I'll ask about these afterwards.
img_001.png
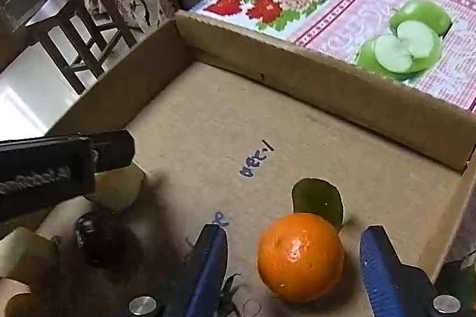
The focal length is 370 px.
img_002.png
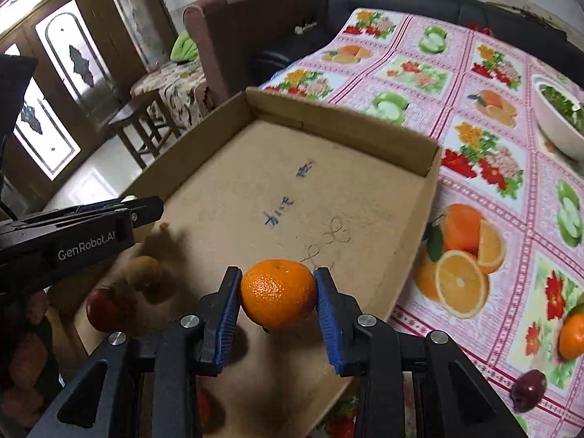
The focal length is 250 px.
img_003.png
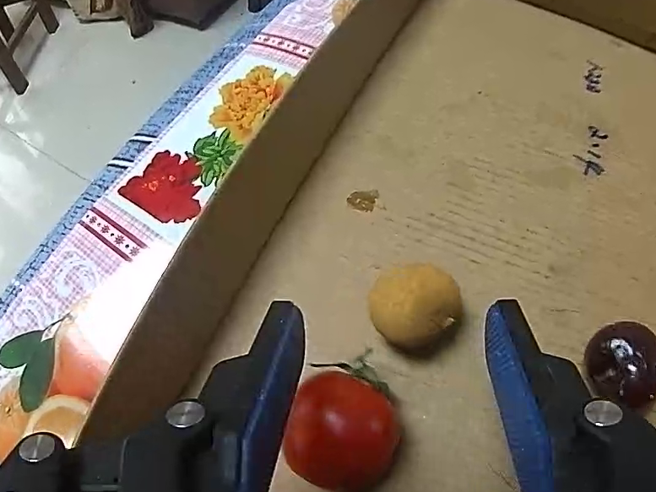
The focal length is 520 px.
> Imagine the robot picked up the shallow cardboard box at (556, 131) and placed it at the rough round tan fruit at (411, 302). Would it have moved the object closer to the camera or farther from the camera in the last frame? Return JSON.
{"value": "closer"}
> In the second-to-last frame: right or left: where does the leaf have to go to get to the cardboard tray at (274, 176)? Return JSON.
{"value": "left"}
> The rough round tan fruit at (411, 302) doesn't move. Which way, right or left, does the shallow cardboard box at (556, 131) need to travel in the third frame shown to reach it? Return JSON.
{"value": "left"}
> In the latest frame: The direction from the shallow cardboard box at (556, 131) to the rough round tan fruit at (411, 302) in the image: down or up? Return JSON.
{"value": "down"}
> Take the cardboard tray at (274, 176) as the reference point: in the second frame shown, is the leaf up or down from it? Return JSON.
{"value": "down"}
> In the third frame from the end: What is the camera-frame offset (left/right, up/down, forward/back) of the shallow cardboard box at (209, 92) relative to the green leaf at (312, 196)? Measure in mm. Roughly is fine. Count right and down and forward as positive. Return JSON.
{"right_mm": -60, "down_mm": -52, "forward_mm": 84}
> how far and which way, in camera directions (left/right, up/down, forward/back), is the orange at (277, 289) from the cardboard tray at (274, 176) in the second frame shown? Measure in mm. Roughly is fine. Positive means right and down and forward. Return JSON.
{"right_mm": 2, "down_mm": 60, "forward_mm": -110}
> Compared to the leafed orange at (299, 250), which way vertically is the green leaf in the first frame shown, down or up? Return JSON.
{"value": "up"}
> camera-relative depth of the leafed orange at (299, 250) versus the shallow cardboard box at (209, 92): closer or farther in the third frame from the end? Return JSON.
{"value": "closer"}
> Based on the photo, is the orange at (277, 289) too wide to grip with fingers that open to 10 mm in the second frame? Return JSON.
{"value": true}
